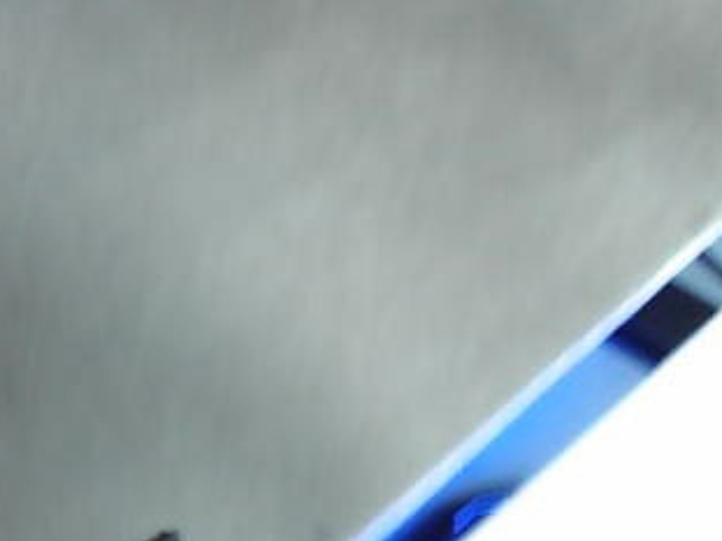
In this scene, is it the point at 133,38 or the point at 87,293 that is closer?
the point at 87,293

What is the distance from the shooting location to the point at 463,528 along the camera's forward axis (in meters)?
0.375

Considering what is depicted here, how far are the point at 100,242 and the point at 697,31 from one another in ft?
0.920

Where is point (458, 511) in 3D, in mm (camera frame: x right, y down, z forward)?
(35, 88, 378)

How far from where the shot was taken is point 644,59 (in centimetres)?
47.1

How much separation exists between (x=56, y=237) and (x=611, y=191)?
0.220m

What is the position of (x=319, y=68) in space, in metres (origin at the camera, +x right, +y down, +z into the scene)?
(-0.016, -0.082, 0.442)

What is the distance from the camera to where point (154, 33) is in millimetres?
436

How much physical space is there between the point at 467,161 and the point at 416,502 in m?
0.144

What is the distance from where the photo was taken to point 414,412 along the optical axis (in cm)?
39.0

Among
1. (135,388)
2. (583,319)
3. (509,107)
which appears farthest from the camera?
(509,107)

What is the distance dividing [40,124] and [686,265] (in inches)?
10.20

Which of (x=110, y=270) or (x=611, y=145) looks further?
(x=611, y=145)

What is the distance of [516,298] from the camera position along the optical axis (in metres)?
0.416

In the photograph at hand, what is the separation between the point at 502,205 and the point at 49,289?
0.175m

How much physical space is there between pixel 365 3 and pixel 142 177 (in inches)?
4.87

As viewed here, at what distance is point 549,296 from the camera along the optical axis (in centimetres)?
41.8

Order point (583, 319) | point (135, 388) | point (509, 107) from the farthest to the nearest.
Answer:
point (509, 107), point (583, 319), point (135, 388)

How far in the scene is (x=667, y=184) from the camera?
447 mm

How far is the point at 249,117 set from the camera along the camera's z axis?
42.8cm

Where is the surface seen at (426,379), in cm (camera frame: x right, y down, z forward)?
(2.4, 4.1, 39.6)

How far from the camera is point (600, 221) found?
43.5 centimetres

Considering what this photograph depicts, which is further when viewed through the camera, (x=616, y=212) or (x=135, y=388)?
(x=616, y=212)
